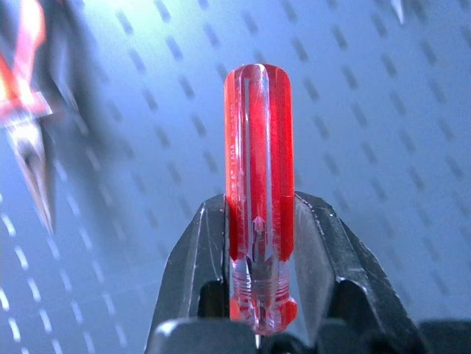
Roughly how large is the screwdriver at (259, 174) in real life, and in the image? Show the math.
Physical size ≈ 8.9 cm
Edges: (256, 64), (264, 334)
Apparent size = √((264 − 256)² + (334 − 64)²) = 270 px
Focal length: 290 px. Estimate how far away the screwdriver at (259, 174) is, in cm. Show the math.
Depth = focal length × physical size / apparent size = 290 × 8.9 / 270 = 9.6 cm
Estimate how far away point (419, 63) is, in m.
0.18
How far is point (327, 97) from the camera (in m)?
0.18
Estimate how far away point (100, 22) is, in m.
0.18
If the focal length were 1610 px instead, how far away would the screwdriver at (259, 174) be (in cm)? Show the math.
Depth = focal length × physical size / apparent size = 1610 × 8.9 / 270 = 53.1 cm
